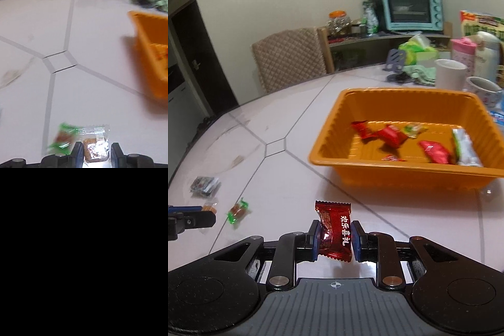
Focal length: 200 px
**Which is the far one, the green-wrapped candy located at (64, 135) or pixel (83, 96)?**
pixel (83, 96)

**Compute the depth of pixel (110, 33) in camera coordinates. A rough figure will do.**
44 cm

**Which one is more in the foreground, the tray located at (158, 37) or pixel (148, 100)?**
pixel (148, 100)

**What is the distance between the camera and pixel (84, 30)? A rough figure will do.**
44 cm

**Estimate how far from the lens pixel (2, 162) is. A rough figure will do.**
22 cm

